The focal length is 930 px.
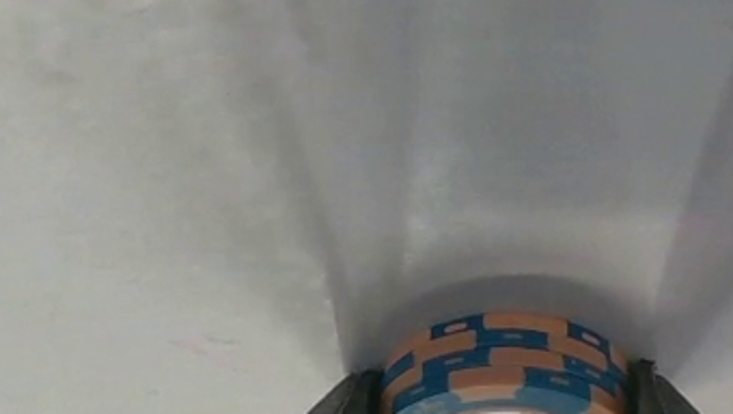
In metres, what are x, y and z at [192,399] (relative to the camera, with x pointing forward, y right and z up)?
(0.156, -0.028, -0.032)

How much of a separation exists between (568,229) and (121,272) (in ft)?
0.201

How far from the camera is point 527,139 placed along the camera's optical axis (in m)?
0.109

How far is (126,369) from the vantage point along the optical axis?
5.95 inches

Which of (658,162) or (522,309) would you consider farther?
(522,309)

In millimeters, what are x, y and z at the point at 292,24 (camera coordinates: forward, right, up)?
(101, -7, 19)

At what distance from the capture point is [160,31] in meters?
0.104

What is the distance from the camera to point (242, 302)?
0.137 metres

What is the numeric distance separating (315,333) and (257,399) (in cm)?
2.2

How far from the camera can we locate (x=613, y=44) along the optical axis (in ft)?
0.323

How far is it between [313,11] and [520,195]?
35 millimetres

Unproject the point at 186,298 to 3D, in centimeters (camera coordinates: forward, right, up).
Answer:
(13.6, -2.5, -1.3)

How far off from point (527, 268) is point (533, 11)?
4.1cm

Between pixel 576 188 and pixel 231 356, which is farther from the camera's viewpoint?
pixel 231 356

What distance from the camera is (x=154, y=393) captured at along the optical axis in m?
0.155

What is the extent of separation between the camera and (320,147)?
0.113 metres

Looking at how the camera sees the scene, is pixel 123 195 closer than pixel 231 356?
Yes

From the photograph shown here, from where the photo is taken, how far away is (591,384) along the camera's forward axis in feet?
0.413

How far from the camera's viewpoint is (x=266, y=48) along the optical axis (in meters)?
0.104

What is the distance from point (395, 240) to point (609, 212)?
28mm
